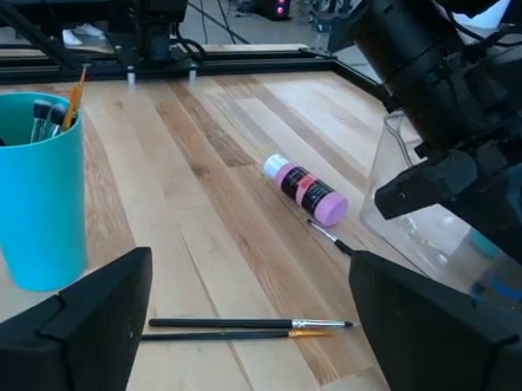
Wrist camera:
**Question:** Suppose the robot wants the teal cup at pixel (23,175) to leave its view as fast as possible. Should it rotate the camera right or left?
**Answer:** right

**Question:** Rotate the picture 90 degrees anticlockwise: which edge, top or bottom, is the teal cup at pixel (23,175) now closer to?
**Answer:** bottom

